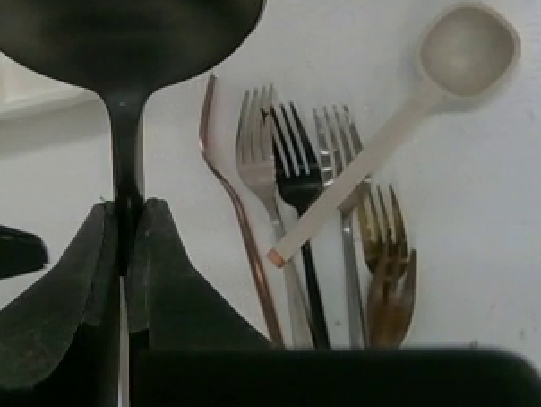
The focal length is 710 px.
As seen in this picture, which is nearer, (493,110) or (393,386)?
(393,386)

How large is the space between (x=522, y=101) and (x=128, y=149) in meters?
0.29

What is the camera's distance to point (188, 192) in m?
0.44

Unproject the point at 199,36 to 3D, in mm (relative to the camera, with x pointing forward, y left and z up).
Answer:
(120, 12, 29)

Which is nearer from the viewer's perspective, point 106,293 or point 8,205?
point 106,293

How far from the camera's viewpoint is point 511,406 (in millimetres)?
35

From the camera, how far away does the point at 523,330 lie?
384mm

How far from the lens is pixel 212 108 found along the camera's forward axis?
1.422 feet

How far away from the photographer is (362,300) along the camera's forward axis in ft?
1.33

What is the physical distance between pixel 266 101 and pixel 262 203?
60 mm

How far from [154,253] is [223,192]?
0.33 meters

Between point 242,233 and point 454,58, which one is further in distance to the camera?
point 242,233

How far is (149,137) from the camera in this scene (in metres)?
0.45

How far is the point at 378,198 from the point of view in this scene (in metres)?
0.40

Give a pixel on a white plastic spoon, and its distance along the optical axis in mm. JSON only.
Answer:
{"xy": [468, 49], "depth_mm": 378}

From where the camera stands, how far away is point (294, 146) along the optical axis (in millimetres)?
409

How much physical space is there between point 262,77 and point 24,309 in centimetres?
34.6

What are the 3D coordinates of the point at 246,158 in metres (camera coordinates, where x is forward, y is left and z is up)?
(0.422, 0.015, 0.027)
